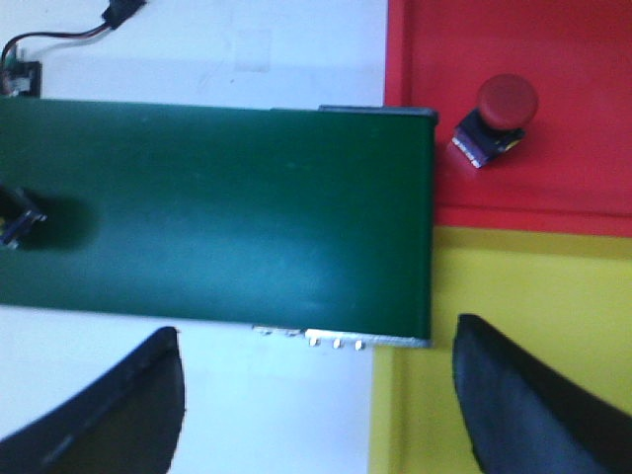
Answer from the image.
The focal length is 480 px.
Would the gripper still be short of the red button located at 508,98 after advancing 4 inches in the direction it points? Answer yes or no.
Yes
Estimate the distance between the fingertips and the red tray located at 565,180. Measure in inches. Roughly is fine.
13 inches
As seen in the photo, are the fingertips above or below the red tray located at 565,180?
Below
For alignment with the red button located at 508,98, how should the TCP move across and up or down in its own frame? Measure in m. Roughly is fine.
0.12 meters right; 0.04 meters up
